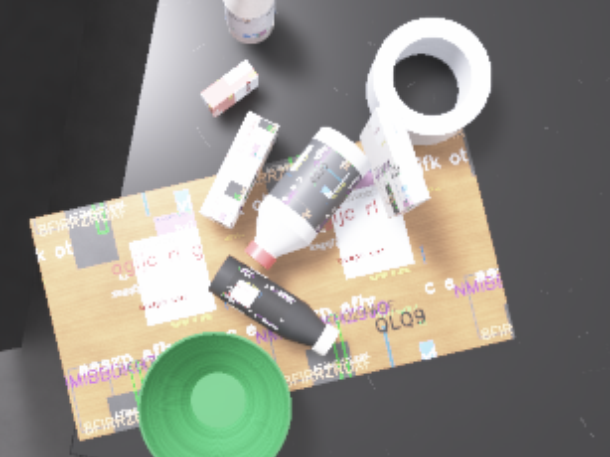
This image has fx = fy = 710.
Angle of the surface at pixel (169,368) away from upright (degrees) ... 38°
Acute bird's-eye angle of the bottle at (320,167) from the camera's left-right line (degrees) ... 52°
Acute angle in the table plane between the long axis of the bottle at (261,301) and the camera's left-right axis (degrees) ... 32°
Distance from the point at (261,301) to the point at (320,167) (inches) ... 5 in
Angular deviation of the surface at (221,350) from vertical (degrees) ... 39°
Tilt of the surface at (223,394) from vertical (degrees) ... 90°
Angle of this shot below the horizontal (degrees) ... 84°
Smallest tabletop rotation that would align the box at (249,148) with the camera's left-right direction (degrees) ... 64°
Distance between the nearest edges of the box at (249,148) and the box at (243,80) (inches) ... 1 in
